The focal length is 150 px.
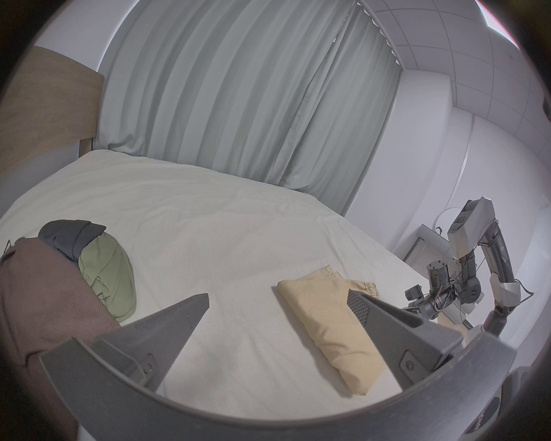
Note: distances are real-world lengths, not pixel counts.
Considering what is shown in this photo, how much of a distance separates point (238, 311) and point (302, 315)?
109 millimetres

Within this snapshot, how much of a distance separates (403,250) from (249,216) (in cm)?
238.5

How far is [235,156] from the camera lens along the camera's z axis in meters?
1.078

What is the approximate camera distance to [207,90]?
718 mm

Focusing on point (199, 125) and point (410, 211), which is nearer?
point (199, 125)

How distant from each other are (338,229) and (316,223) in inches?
7.50

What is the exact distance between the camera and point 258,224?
0.525 m

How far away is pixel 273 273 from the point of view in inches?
13.18

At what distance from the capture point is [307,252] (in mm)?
477

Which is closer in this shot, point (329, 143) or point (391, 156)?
point (329, 143)

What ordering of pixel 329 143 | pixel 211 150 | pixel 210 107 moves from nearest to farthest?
pixel 210 107, pixel 211 150, pixel 329 143

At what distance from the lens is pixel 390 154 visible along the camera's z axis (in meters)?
1.621

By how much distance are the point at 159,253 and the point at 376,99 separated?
238.6 cm

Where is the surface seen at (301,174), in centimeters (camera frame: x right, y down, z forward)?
(26.4, -46.8, 144.7)

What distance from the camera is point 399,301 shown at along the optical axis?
39.1 cm

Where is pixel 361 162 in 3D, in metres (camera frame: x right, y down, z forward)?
(1.126, -0.770, 1.713)

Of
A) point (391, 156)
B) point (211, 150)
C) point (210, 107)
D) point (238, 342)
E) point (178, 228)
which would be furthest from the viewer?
point (391, 156)

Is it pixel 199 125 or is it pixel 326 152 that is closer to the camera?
pixel 199 125

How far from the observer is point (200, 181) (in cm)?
69.3

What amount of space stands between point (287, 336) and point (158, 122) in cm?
121.7

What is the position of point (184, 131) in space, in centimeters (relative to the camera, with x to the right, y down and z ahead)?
(-59.9, -59.1, 79.9)

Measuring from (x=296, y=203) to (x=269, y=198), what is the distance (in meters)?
0.222

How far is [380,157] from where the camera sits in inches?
67.20
